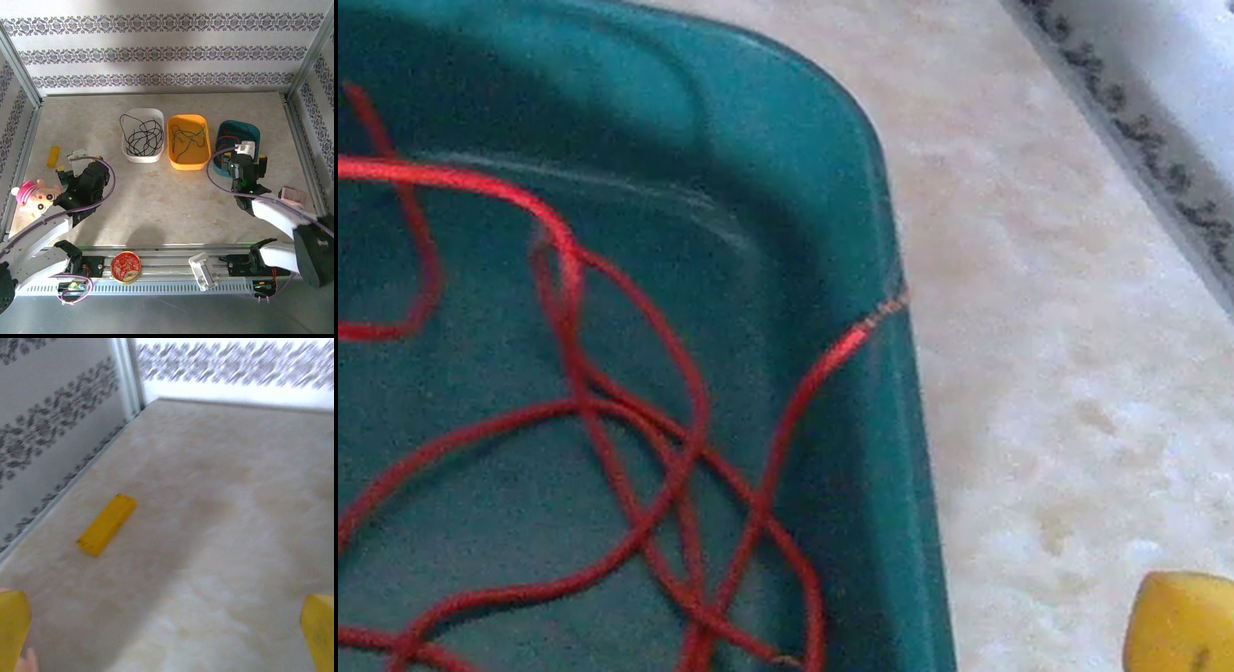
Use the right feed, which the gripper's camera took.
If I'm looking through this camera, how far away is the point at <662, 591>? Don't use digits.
twenty-two centimetres

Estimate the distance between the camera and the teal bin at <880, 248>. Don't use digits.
twenty-two centimetres

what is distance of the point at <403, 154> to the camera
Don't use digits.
twenty-six centimetres

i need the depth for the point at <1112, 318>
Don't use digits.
thirty-three centimetres

